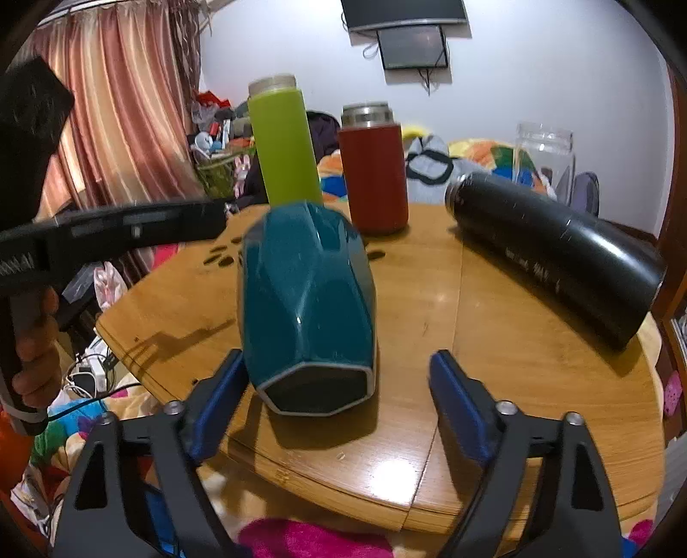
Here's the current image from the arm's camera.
Along the camera's viewing axis, the spot at pixel (324, 420) is 111mm out.
The distance separating the wooden table at pixel (494, 365) and the teal faceted ceramic cup at pixel (307, 301) is roughly 105mm.
The scene depth at the teal faceted ceramic cup at pixel (307, 301) is 86mm.
In this photo, of the spot at pixel (438, 444) and the wooden table at pixel (494, 365), the one closer to the camera is the spot at pixel (438, 444).
